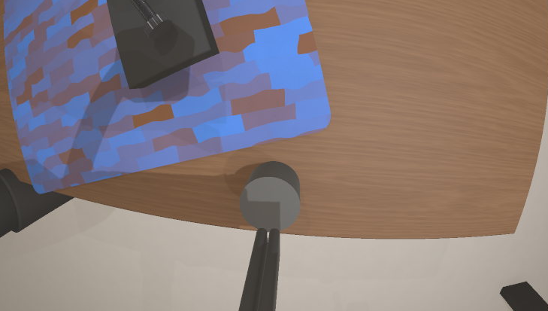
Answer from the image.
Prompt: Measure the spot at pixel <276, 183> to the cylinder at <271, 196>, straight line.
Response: 0.010m

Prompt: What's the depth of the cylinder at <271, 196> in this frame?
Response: 0.178m

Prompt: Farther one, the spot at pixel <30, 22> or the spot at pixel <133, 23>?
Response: The spot at pixel <30, 22>

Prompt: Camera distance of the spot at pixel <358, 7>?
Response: 0.174m

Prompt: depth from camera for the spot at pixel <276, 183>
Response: 0.176m

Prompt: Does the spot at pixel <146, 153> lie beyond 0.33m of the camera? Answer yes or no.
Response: No

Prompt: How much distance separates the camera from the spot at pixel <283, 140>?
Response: 0.205m

